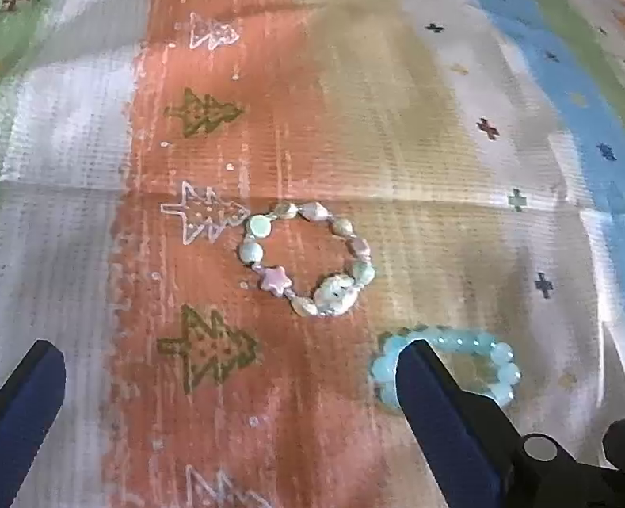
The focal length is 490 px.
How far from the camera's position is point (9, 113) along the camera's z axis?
21.7cm

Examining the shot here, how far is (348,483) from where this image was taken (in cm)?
18.7

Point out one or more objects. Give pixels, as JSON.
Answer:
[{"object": "pastel charm bracelet", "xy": [306, 268]}]

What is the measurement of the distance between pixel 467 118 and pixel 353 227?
0.441 ft

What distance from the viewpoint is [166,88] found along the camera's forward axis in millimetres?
259

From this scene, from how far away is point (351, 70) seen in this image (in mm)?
310

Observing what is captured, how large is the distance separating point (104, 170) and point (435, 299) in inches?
7.02

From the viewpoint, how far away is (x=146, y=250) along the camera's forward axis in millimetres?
210

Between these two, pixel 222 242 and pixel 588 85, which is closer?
pixel 222 242

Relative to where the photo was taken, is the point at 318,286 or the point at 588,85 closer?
the point at 318,286

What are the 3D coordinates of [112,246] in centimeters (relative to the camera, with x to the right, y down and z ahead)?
(-9.0, -0.3, 20.6)

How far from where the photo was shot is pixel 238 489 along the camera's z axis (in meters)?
0.174

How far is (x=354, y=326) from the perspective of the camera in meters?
0.223

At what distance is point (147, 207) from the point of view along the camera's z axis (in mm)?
221

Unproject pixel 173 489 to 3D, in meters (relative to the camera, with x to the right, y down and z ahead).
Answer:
(-0.049, 0.091, 0.165)

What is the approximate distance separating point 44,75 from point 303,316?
0.198m

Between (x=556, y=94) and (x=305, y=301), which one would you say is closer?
(x=305, y=301)

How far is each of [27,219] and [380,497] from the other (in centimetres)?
20.1
